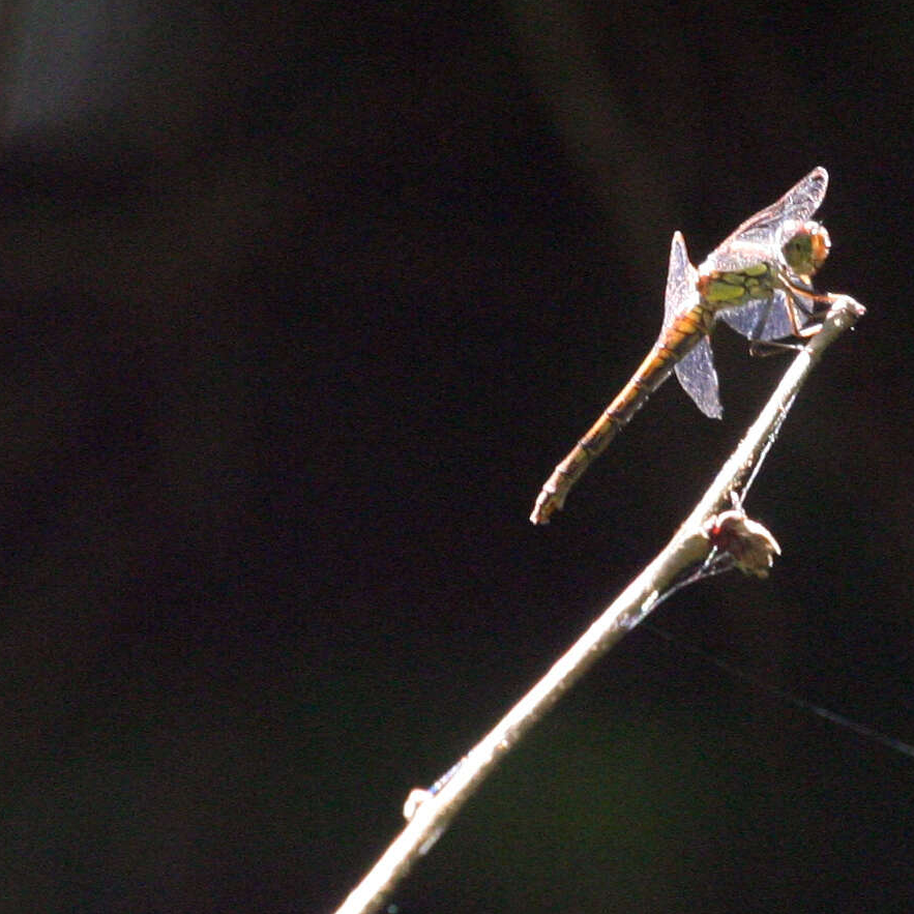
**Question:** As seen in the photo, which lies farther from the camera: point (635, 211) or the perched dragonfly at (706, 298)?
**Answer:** Point (635, 211)

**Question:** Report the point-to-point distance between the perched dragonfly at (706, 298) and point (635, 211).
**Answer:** 2.6 cm

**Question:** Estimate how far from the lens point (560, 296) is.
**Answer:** 11.7 cm

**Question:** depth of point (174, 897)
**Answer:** 11.3 cm

